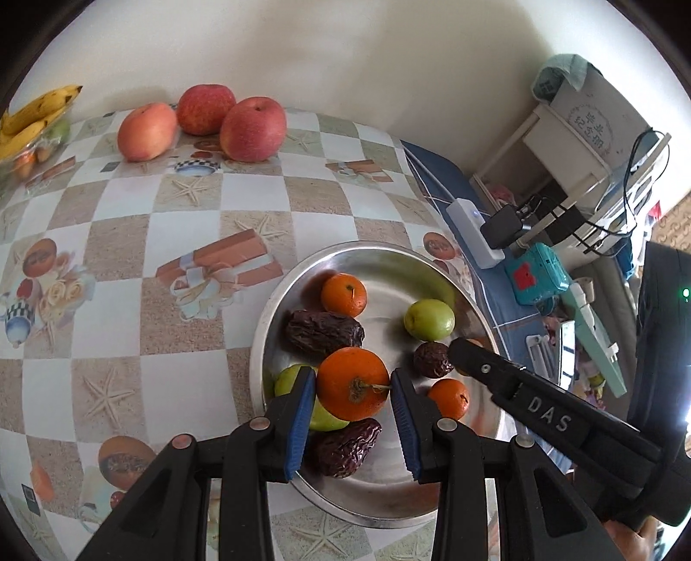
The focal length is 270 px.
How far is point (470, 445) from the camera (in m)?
0.06
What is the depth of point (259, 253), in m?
0.20
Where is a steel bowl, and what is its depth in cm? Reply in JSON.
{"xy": [380, 495], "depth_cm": 15.4}
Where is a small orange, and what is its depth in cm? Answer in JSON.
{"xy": [344, 294], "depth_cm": 19.2}
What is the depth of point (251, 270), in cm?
19.5
